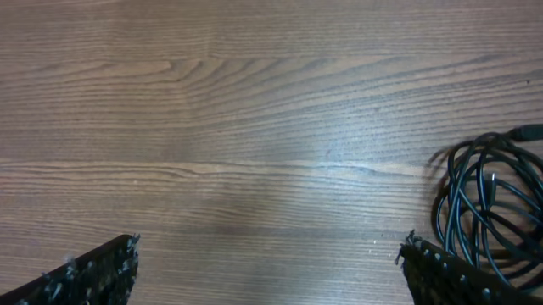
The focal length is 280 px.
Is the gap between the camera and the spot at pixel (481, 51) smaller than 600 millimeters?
Yes.
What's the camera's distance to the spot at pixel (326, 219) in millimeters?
About 297 millimeters.
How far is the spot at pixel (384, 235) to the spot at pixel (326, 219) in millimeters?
About 64 millimeters.
